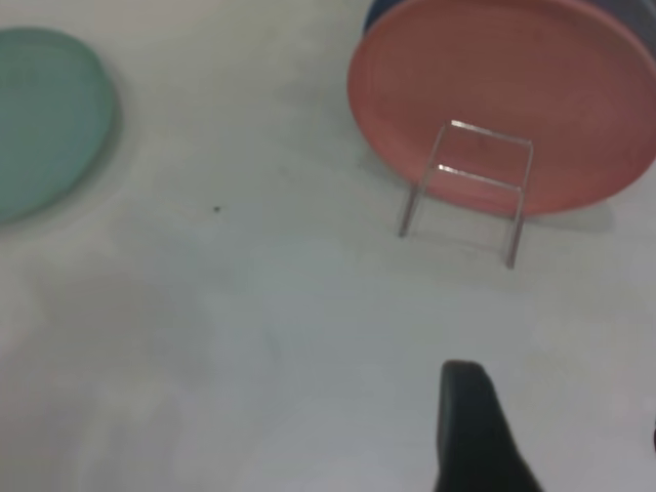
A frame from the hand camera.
> What's the camera's distance to the rack @ (466, 190)?
[A] 66 millimeters
[B] 484 millimeters
[C] 249 millimeters
[D] 128 millimeters
[B] 484 millimeters
> Please verify whether the lens is less than 300 millimeters from the point at (297, 329).
[A] No
[B] Yes
[A] No
> Which is further into the scene, the point at (545, 435) or the point at (497, 213)?
[A] the point at (497, 213)
[B] the point at (545, 435)
[A] the point at (497, 213)
> Compute the depth of the point at (68, 132) in camera coordinates.
[A] 546 millimeters
[B] 2529 millimeters
[C] 254 millimeters
[D] 1175 millimeters
[A] 546 millimeters
> Range to the point at (557, 116)?
[A] 416 millimeters
[B] 590 millimeters
[C] 293 millimeters
[A] 416 millimeters
> What's the distance between the rack @ (466, 190) and the point at (557, 116)?
[A] 49 millimeters
[B] 91 millimeters
[C] 170 millimeters
[B] 91 millimeters
> Find the distance between the point at (213, 205) and the camera.
[A] 1333 millimeters
[B] 825 millimeters
[C] 2155 millimeters
[D] 510 millimeters
[D] 510 millimeters
> Please tell me the depth of the point at (312, 353) as seen from the camera.
[A] 452 millimeters
[B] 236 millimeters
[A] 452 millimeters
